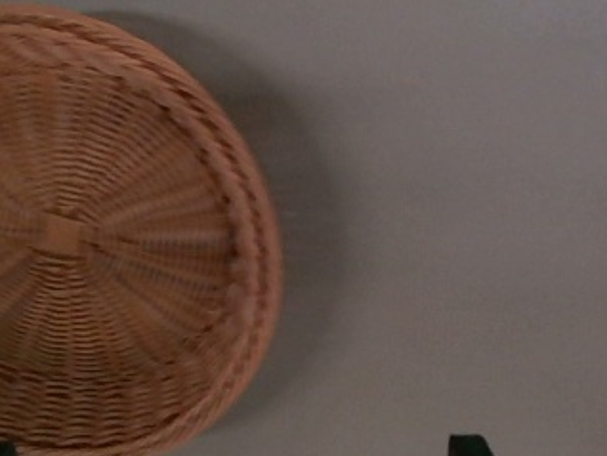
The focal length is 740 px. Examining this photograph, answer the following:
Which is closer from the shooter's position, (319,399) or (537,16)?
(537,16)

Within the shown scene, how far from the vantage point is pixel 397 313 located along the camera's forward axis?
49.2 cm

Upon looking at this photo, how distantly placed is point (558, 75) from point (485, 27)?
0.052 meters

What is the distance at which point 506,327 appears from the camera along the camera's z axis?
1.591 ft

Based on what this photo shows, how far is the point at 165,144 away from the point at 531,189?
0.230m

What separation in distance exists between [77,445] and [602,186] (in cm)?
37.7

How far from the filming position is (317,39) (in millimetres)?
445

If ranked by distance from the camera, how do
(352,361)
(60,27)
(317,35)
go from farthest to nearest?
(352,361) → (317,35) → (60,27)

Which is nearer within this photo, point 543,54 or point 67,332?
point 543,54

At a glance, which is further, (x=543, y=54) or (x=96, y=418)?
(x=96, y=418)

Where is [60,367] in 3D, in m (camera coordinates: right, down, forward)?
(-0.167, 0.096, 0.525)

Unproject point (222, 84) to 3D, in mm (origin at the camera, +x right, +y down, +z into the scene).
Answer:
(-50, -90, 462)

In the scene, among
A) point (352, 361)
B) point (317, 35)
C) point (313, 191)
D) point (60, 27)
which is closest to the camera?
point (60, 27)

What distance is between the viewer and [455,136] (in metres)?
0.451

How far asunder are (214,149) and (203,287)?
0.373ft

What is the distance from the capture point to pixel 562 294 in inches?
18.62

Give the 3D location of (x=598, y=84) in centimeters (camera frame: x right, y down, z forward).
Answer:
(17.6, -8.6, 43.0)

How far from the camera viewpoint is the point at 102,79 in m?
0.456

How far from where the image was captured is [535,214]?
45.9 cm

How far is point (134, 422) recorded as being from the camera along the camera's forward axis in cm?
50.0

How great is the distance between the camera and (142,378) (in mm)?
519

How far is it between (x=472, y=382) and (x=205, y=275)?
0.193 meters

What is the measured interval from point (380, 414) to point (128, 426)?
0.169 m
